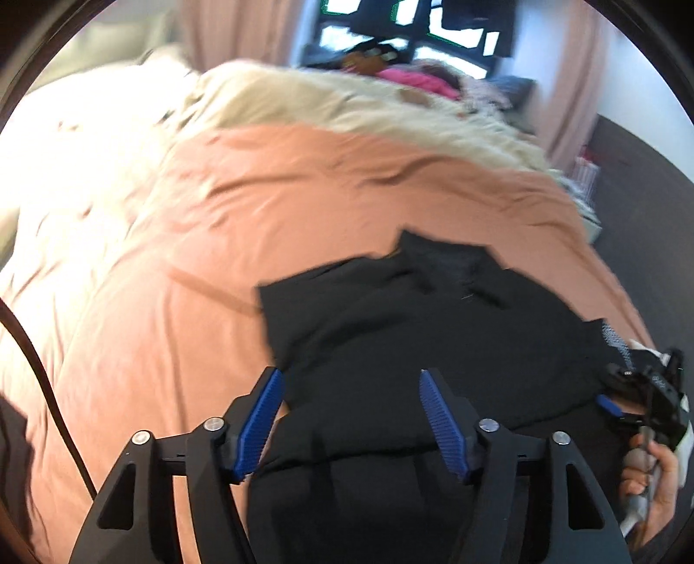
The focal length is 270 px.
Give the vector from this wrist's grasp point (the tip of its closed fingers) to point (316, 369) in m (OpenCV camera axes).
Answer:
(-0.026, 0.023, 0.082)

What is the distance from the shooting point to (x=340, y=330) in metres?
0.23

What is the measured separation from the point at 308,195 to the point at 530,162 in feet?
2.78

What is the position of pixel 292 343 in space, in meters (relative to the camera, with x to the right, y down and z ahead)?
(-0.047, 0.037, 0.219)

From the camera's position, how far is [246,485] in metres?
0.15

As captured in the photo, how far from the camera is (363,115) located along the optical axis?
0.65 metres

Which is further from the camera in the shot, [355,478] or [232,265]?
[232,265]

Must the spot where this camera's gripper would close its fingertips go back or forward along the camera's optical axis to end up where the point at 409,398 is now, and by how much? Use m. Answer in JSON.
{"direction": "forward", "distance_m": 0.075}

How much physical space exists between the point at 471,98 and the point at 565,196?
0.90m

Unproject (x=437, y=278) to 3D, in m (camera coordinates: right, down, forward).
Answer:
(0.111, -0.026, 0.318)

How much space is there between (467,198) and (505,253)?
186 millimetres

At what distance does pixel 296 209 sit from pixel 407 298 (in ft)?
0.79

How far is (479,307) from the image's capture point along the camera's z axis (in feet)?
0.99

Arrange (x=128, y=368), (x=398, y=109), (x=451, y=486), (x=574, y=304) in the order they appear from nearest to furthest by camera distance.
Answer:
(x=451, y=486) < (x=128, y=368) < (x=574, y=304) < (x=398, y=109)

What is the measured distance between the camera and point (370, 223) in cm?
41.2

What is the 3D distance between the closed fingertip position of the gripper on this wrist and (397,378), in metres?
0.10

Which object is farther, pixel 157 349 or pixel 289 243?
pixel 289 243

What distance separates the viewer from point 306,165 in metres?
0.48

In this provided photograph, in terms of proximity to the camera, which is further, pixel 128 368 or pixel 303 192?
pixel 303 192

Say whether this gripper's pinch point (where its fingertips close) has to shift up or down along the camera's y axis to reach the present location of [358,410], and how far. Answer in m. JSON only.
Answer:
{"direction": "down", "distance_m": 0.050}

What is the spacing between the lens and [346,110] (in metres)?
0.66

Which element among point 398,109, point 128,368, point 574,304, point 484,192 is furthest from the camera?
point 398,109

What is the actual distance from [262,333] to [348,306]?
0.294ft

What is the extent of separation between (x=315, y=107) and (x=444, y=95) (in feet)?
3.10

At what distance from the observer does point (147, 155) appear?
36.0 cm

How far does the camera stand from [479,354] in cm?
25.3

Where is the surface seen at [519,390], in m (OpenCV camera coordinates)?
(0.182, 0.096, 0.228)
